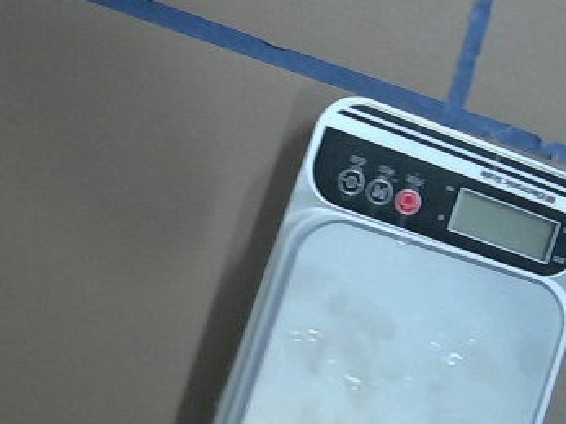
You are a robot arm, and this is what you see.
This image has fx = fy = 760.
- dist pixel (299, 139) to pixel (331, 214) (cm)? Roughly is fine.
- 5 cm
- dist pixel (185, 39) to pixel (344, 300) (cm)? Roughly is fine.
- 14 cm
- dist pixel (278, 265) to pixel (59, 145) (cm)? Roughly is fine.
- 11 cm
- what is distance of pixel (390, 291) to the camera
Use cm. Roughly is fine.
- 34 cm
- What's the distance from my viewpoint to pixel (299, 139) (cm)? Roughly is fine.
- 37 cm
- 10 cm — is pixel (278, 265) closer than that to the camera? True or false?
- false
